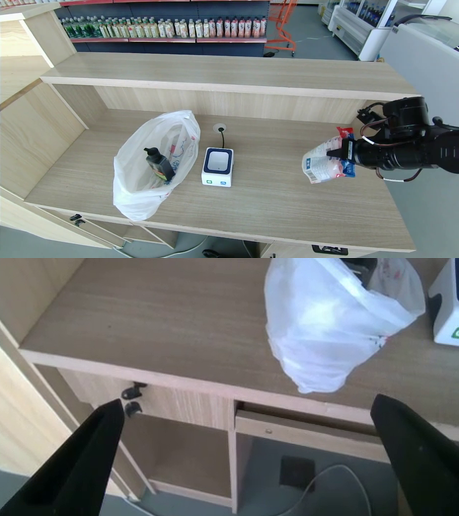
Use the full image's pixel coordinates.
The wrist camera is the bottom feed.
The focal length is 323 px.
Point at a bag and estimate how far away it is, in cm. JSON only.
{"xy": [334, 311], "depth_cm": 27.8}
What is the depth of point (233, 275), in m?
0.489
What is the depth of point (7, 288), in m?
0.406
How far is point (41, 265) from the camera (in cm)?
45.0
